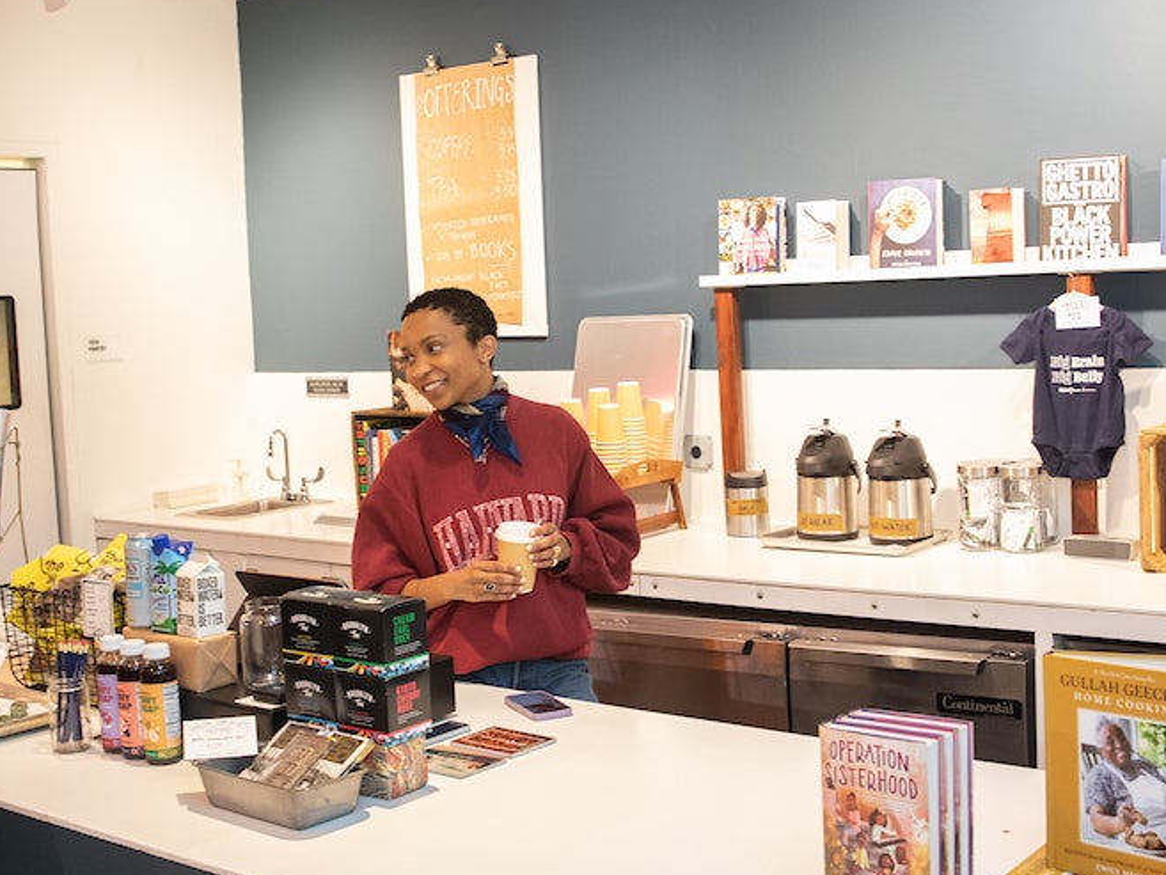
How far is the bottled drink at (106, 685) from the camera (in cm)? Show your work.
Edge pixels: (109, 634), (106, 752)
Actual span across the view ≈ 19.7 cm
Span in pixels = √((109 - 106)² + (752 - 634)²) = 118 px
Focal length ≈ 1570 px
Depth = focal length × actual span / span in pixels = 1570 × 19.7 / 118 = 262.1 cm
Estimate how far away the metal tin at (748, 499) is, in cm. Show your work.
Edge pixels: (745, 469), (748, 537)
Actual span across the view ≈ 19.7 cm
Span in pixels = √((748 - 745)² + (537 - 469)²) = 68 px
Depth = focal length × actual span / span in pixels = 1570 × 19.7 / 68 = 454.8 cm
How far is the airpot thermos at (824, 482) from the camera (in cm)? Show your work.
Edge pixels: (827, 422), (830, 540)
Actual span across the view ≈ 32.5 cm
Span in pixels = √((830 - 827)² + (540 - 422)²) = 118 px
Depth = focal length × actual span / span in pixels = 1570 × 32.5 / 118 = 432.4 cm
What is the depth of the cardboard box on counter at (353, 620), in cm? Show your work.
Edge pixels: (281, 618), (427, 632)
Actual span across the view ≈ 21.8 cm
Span in pixels = √((427 - 281)² + (632 - 618)²) = 147 px
Depth = focal length × actual span / span in pixels = 1570 × 21.8 / 147 = 232.8 cm
